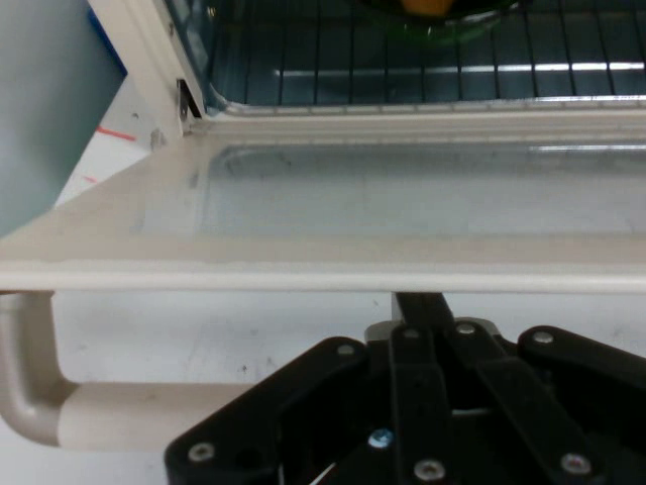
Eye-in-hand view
Estimate, in the real 3D scene, the distance from the surface at (619,318) to the surface at (136,157). Answer: 34.7 cm
Which is nearest the camera out of the surface at (80,32) and the surface at (11,445)? Answer: The surface at (11,445)
Tell me the distance from the camera to the surface at (248,343). Answer: 38.5 cm
Is the surface at (136,157) at a shallower depth than the surface at (310,340)? Yes or no? Answer: No
Estimate depth: the surface at (409,354). Answer: 13.9 cm
What depth would a depth sensor at the camera report for the surface at (619,318)? Answer: 37.5 cm
What's the length of the vector from the surface at (11,445) to the surface at (248,343)? Answer: 15.3 cm
